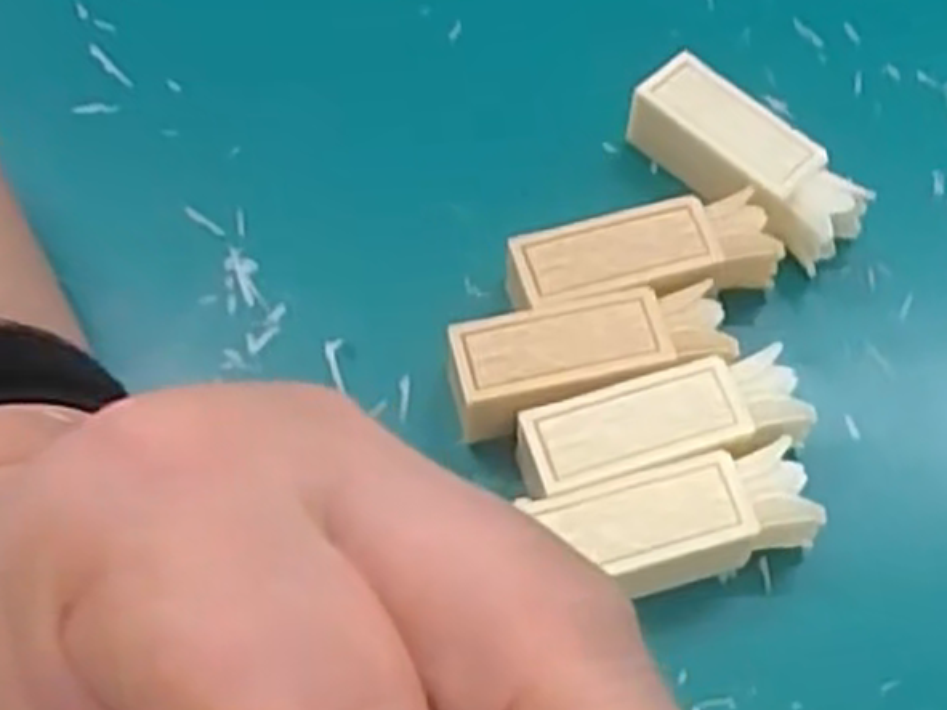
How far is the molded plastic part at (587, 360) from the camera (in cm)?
27.7
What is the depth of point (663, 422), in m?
0.258
